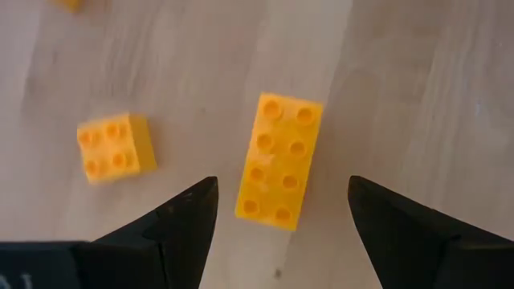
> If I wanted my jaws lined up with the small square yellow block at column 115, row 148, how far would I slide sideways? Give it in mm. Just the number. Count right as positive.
-95
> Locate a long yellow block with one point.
column 281, row 160
